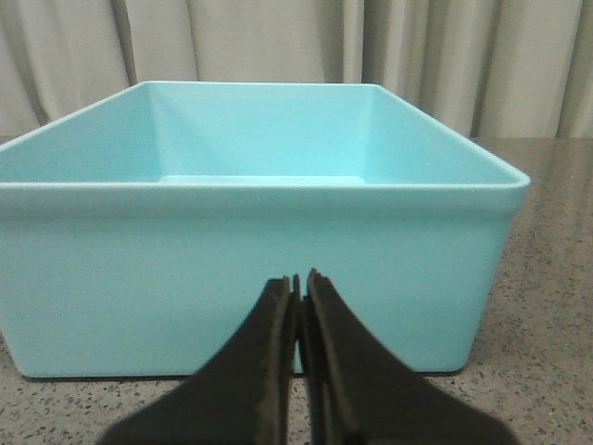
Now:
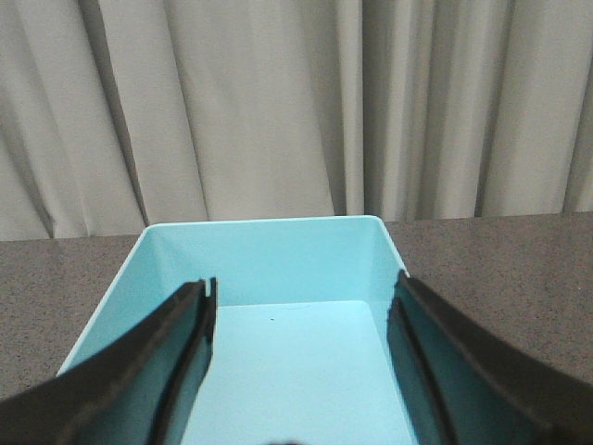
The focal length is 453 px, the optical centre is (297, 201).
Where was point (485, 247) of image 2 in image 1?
hidden
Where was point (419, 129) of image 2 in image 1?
[419, 45]
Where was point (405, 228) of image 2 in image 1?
hidden
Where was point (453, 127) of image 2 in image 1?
[453, 43]
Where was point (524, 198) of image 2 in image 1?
[520, 122]
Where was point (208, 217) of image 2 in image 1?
hidden
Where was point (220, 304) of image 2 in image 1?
[217, 173]
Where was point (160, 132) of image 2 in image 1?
[161, 24]
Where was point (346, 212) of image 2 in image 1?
hidden
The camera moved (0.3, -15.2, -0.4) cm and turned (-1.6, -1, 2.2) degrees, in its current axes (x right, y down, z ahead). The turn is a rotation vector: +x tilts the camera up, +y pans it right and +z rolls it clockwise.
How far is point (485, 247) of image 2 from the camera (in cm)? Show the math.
Match in image 1: hidden, so can't triangulate
Depth by eye ≈ 61.2 cm
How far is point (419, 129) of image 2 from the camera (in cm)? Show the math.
Match in image 1: (419, 45)
Lens distortion: small
Corrected for the turn = (419, 45) rotated by (1.6, 1, -2.2) degrees = (422, 25)
Parallax in y = 25 - 129 = -104 px
Pixels from centre = 25 - 201 = -176 px
Depth = (focal length · move down - pixels from centre · move ahead) / parallax = (453 · (-15.2) - (-176) · (-0.4)) / (-104) = (-6885.6 - 70.4) / (-104) = -6956 / (-104) = 66.9 cm
